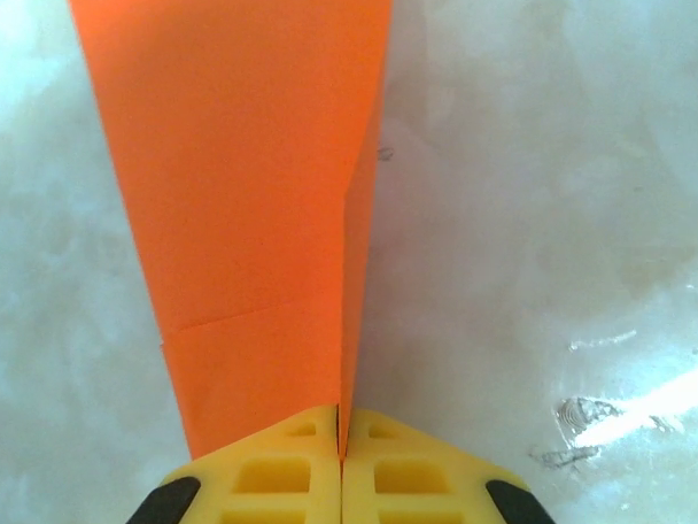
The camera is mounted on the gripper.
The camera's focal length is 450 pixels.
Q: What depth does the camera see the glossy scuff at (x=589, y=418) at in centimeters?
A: 9.2
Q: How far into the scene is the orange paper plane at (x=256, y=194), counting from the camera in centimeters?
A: 10.4
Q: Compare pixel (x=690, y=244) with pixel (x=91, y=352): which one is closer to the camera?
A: pixel (x=690, y=244)
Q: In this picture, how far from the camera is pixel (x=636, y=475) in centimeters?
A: 9.1
